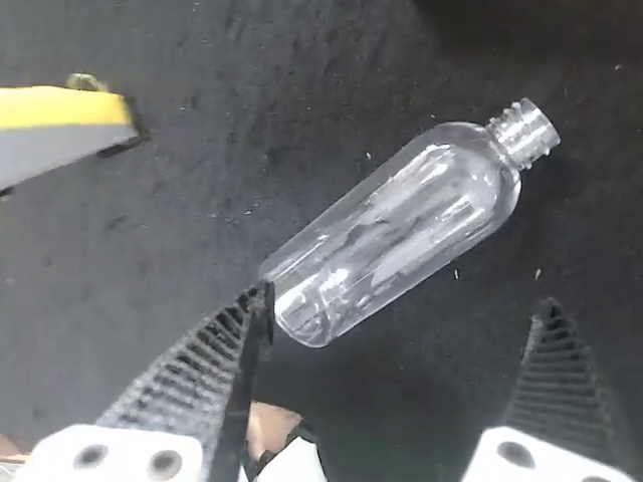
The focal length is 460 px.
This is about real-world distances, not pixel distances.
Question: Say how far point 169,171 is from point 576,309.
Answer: That's roughly 0.191 metres.

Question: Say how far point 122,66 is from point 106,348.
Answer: That's roughly 0.159 metres.

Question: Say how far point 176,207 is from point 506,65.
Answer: That's roughly 0.163 metres.

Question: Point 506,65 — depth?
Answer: 0.162 metres.

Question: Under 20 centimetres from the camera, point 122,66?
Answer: no

